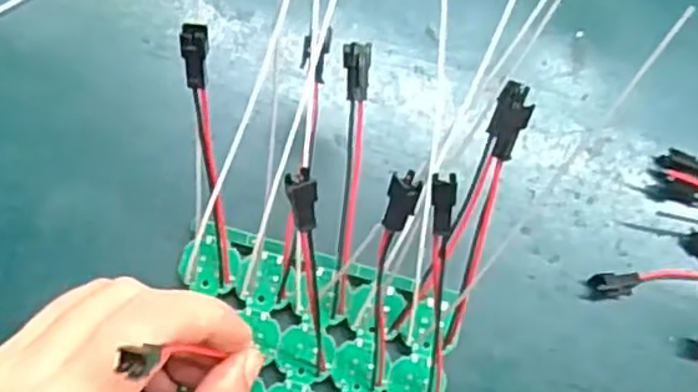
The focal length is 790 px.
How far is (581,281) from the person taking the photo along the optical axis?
319 millimetres

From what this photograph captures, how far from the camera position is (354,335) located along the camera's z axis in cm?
29.7

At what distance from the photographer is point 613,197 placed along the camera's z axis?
326 mm

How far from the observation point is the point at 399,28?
329 mm

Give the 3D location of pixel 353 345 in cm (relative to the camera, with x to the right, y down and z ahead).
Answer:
(0.1, 5.7, 29.4)

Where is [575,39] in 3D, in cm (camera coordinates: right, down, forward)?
(9.1, -6.2, 33.8)

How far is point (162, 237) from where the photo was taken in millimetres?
299

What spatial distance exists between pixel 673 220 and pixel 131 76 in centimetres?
22.3

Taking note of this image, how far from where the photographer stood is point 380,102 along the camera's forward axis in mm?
325

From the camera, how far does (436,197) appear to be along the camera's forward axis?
0.24 m

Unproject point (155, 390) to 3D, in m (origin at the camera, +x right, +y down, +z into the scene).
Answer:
(-0.070, 0.071, 0.276)

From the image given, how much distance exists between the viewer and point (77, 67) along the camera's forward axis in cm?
31.1

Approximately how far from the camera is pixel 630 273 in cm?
31.6
